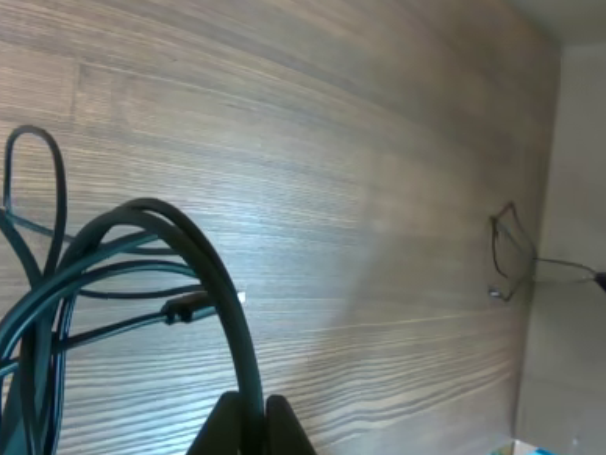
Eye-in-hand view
What is the range offset of point 555,302 behind point 147,136?
A. 369mm
B. 621mm
C. 1764mm
D. 1047mm
B. 621mm
Can you tell if point 316,10 is closer to the camera than point 78,372?
A. Yes
B. No
B. No
Is point 416,150 at less than 2000mm from the camera?
A. No
B. Yes
B. Yes
Let me know the depth of point 378,294.
A. 661mm
B. 1415mm
C. 309mm
D. 145mm
A. 661mm
More than 300mm between the camera and point 392,449?
A. Yes
B. No
A. Yes
what is distance between point 316,10 and point 416,150
A. 246mm
B. 518mm
A. 246mm
How much distance lies between point 392,449 and point 555,302, point to point?
A. 126mm
B. 200mm
C. 500mm
D. 316mm
C. 500mm
What's the distance between point 78,372 and point 378,294?
A. 255mm
B. 393mm
B. 393mm
